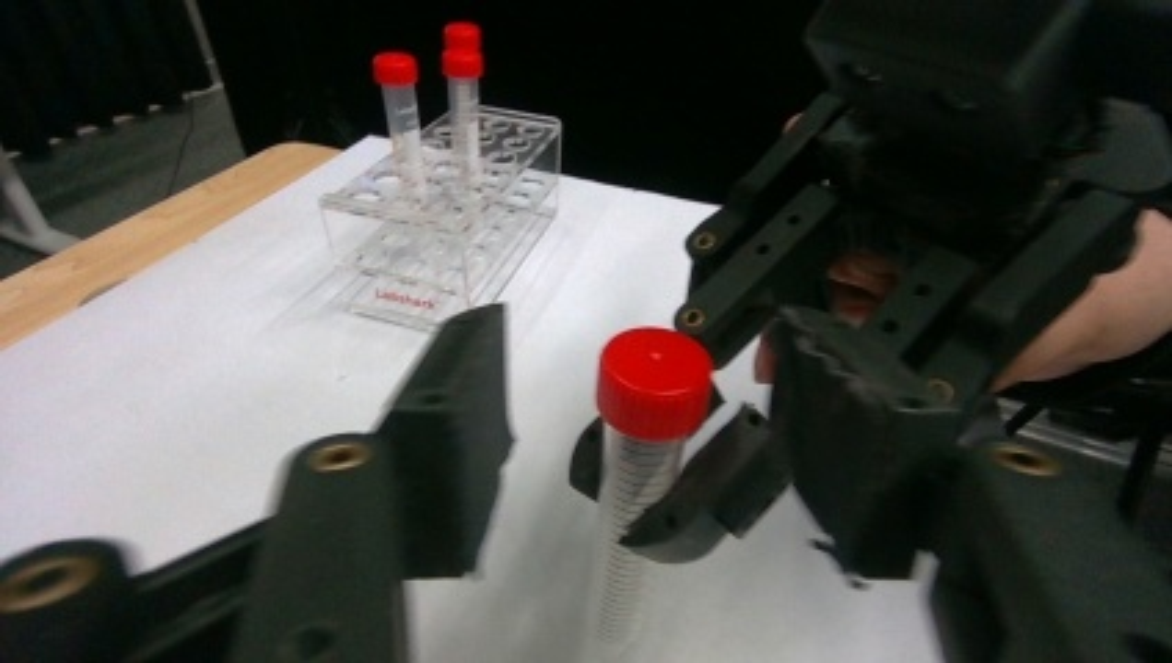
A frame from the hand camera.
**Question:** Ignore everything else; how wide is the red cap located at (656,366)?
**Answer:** 2 cm.

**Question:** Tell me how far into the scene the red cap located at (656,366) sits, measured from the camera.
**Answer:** 11 cm.

